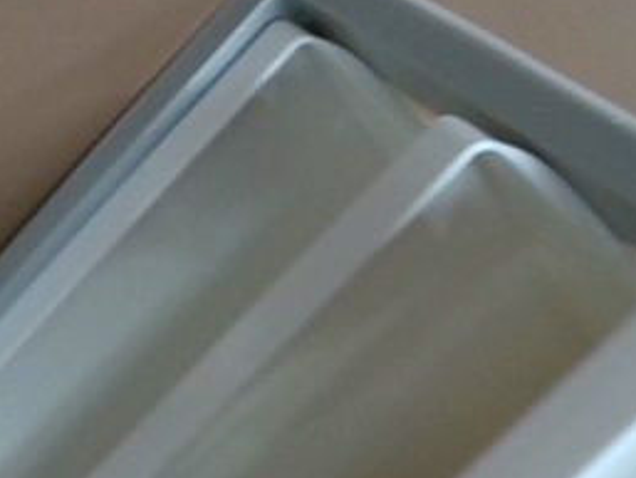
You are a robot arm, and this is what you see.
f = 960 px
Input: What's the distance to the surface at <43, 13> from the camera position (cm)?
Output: 21.9
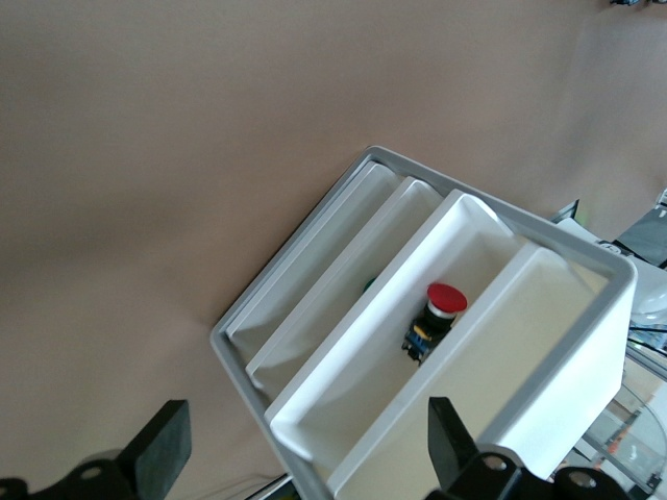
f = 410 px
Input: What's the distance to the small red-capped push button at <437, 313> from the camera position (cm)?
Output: 37.2
